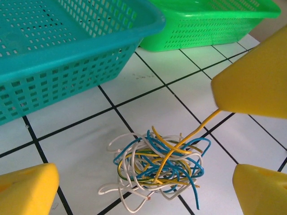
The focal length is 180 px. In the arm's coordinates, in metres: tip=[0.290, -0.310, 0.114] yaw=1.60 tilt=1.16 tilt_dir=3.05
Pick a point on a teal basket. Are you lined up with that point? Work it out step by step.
Teal basket: pixel (67, 58)
Going straight down, the gripper lands at: (115, 207)
Gap right in the image ≈ -0.059 m
Gap up in the image ≈ 0.077 m
Image right, in the arm's axes = (cos(yaw), sin(yaw)) = (cos(1.60), sin(1.60)) = (-0.029, 1.000)
Image up, in the arm's axes = (-sin(yaw), cos(yaw)) = (-1.000, -0.029)
Move = gap right * image right + gap up * image up = -0.059 * (-0.029, 1.000) + 0.077 * (-1.000, -0.029) = (-0.075, -0.061) m
New position = tip + move = (0.290, -0.310) + (-0.075, -0.061) = (0.215, -0.371) m
Length of the move = sqrt((-0.075)^2 + (-0.061)^2) = 0.097 m
Lined up (within 0.02 m)? 0.097 >= 0.02, so no
